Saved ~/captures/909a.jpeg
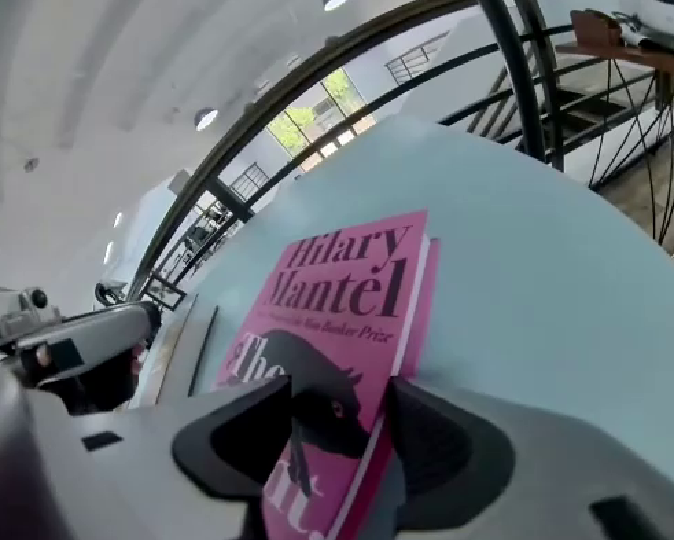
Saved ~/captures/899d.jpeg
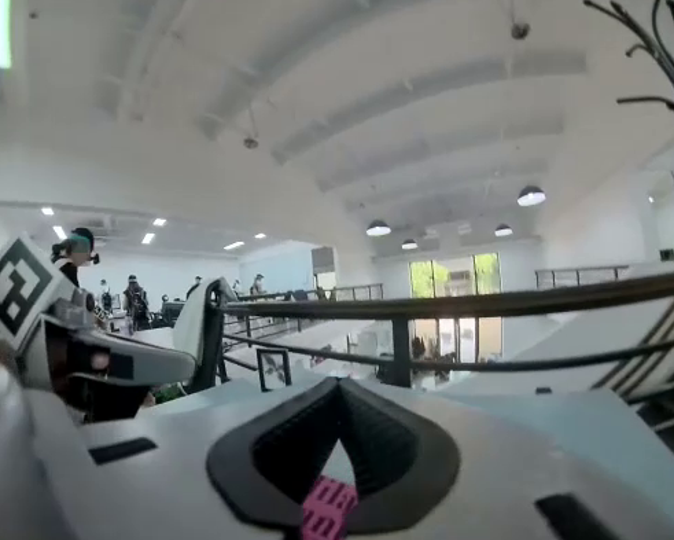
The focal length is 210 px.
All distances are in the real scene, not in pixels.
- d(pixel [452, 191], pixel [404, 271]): 117.7in
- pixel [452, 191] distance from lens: 194.7in
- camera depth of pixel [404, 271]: 270.1in
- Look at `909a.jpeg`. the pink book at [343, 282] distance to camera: 5.5in
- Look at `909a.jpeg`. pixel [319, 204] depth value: 14.4in
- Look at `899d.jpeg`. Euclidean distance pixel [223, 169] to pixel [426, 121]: 140.3in
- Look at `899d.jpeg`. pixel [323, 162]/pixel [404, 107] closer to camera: pixel [404, 107]
